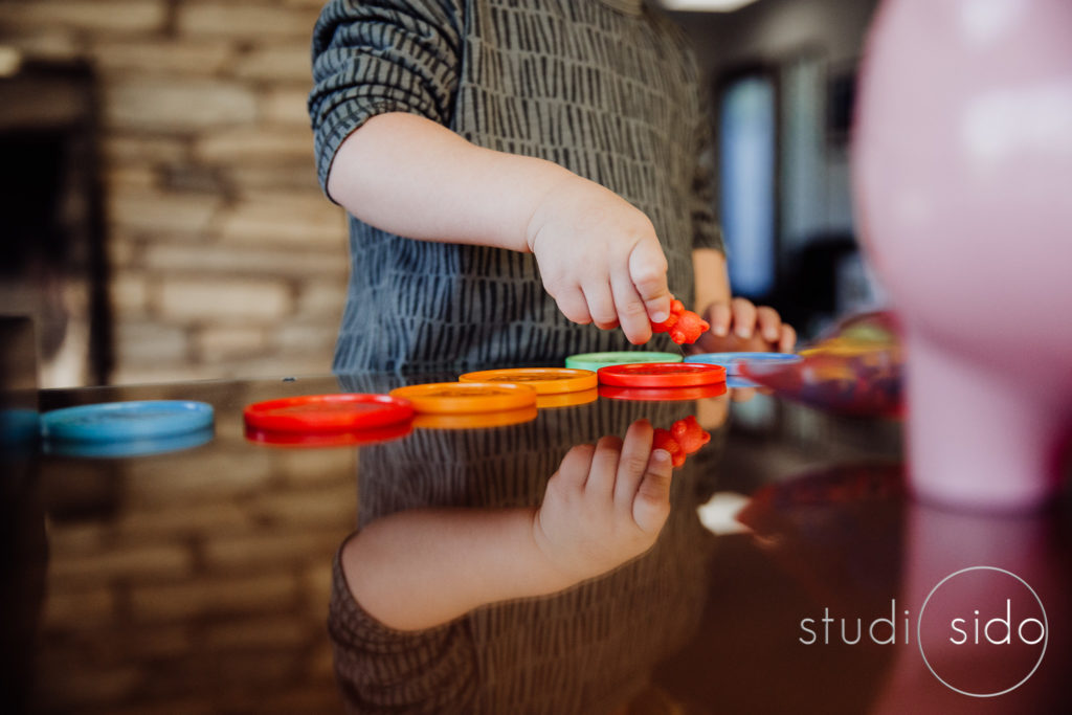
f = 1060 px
Tell me how long the blue plastic disc at (127,419) is, end to end. Use a full sentence.
=> Physically, the blue plastic disc at (127,419) is about 3.1 inches in length.
Give the true size of the red plastic disc at (327,411) along its longest axis. Use a full sentence.
=> The span of the red plastic disc at (327,411) along its longest direction is 3.0 inches.
how far is it the red plastic disc at (327,411) to the blue plastic disc at (127,419)
Use a full sentence.
=> The real-world distance between the red plastic disc at (327,411) and the blue plastic disc at (127,419) is approximately 3.6 inches.
Depth reading at the blue plastic disc at (127,419)? Use a full sentence.
=> The blue plastic disc at (127,419) is at a depth of 19.3 inches.
What's the distance from my viewpoint to the red plastic disc at (327,411)? Use a full sentence.
=> The z-distance from the camera to the red plastic disc at (327,411) is 19.4 inches.
Next: overall length of the orange plastic disc at (466,397). Use a full sentence.
=> Taking its longest dimension, the orange plastic disc at (466,397) measures about 2.7 inches.
